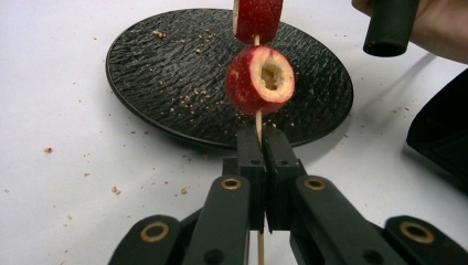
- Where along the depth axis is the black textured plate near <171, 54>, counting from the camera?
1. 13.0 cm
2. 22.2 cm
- 2
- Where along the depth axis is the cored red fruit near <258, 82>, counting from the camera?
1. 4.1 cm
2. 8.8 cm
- 2
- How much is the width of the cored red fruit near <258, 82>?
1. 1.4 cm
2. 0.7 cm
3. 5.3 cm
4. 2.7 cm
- 4
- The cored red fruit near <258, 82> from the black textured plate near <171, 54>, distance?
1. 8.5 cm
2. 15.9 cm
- 2
